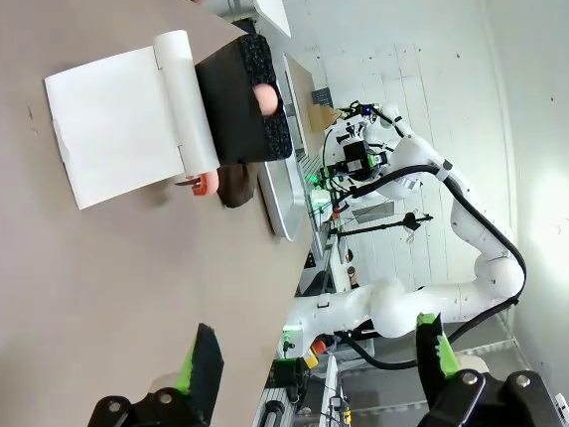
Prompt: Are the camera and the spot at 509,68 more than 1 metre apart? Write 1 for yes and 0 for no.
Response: 1

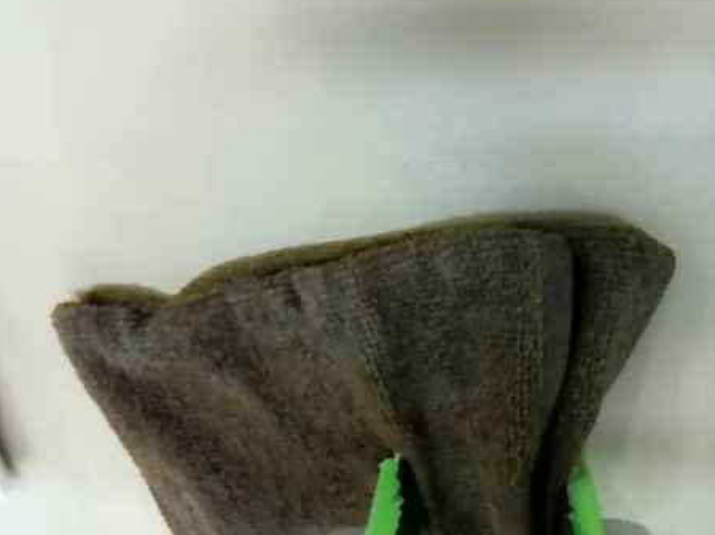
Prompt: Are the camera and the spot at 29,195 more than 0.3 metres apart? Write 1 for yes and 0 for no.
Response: 0

